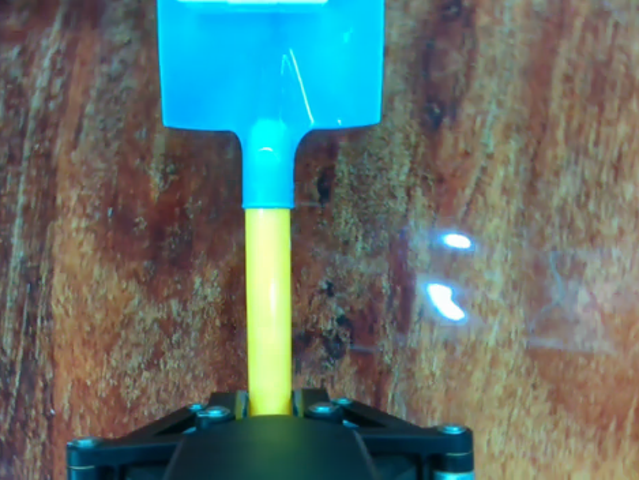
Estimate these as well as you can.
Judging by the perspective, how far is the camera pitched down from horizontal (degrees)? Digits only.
84
